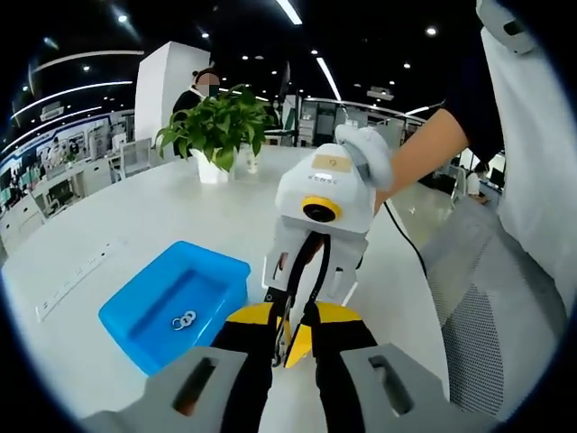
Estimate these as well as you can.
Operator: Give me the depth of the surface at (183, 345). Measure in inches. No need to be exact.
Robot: Its depth is about 6 in.
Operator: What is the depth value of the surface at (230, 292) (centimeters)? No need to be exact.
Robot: 18 cm or so.
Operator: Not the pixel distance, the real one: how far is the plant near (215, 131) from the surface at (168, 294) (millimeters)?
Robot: About 457 mm, straight-line.
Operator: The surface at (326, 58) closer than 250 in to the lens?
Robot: yes
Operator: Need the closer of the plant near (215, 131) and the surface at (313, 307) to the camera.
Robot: I'd say the surface at (313, 307).
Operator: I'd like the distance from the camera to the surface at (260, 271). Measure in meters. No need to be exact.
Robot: It's 0.28 m away.
